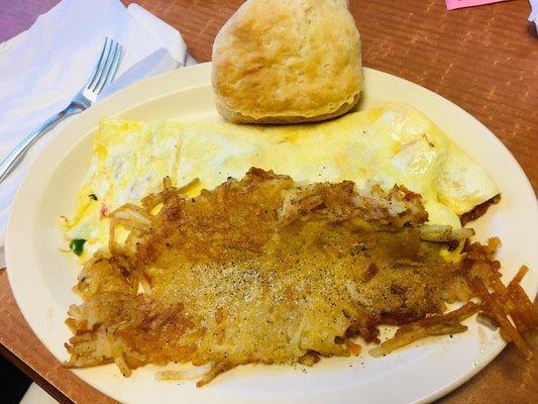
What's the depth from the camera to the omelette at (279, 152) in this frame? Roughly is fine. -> 44 centimeters
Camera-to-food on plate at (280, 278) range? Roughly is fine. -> 39 centimeters
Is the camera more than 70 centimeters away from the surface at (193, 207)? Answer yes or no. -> no
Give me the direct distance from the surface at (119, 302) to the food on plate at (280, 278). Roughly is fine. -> 8 centimeters
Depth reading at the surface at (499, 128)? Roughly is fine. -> 47 centimeters
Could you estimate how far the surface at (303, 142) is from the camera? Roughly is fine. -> 44 centimeters
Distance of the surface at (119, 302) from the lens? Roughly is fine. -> 40 centimeters
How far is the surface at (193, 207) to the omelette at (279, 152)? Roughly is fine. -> 6 centimeters
